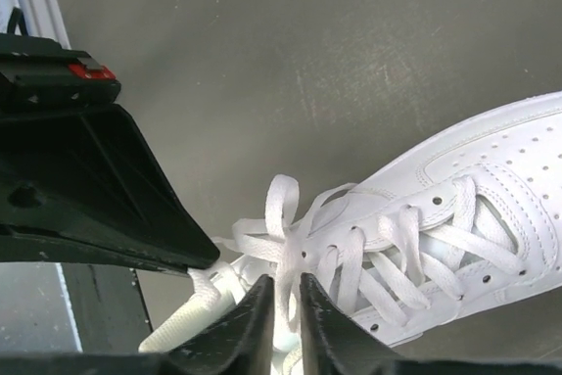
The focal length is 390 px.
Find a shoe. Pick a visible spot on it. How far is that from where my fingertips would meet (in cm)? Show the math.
Where the fingertips would meet: pixel (287, 282), depth ≈ 14.9 cm
Shoe: pixel (489, 216), depth ≈ 16.2 cm
Forward = object depth - fingertip depth = 16.2 - 14.9 = 1.3 cm
Right of the fingertips ≈ 8.5 cm
Down from the fingertips ≈ -2.6 cm
Straight-line distance = √(forward² + right² + down²) = √(1.3² + 8.5² + (-2.6)²) = 9.0 cm
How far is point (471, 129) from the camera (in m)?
0.192
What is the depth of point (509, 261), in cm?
15.3
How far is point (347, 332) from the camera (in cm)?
9.0
